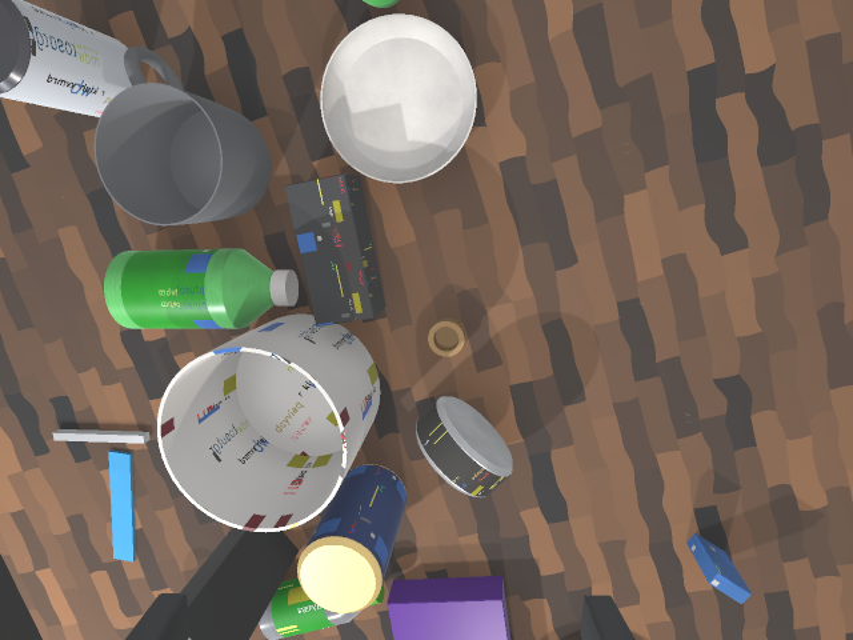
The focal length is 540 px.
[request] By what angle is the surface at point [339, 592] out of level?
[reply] about 0°
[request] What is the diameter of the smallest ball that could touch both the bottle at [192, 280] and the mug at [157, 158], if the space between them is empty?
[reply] about 2.3 centimeters
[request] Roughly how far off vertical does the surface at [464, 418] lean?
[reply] about 0°
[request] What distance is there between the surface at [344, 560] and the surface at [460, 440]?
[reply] about 12.3 centimeters
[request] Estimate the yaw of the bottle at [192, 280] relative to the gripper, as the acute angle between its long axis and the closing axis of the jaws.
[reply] about 2°
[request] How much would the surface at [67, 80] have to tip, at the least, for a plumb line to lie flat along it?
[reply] about 0°
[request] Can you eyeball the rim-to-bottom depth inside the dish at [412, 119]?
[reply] about 1.7 centimeters
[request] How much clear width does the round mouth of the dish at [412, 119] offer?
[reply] about 12.1 centimeters
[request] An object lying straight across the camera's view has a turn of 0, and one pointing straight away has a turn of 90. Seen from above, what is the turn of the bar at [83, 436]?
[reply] about 2°
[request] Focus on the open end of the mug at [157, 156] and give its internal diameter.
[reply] about 9.5 centimeters
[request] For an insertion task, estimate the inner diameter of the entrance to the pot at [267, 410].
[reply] about 13.8 centimeters
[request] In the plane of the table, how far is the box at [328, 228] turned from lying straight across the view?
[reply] about 80°
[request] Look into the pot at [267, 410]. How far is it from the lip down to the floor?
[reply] about 11.5 centimeters
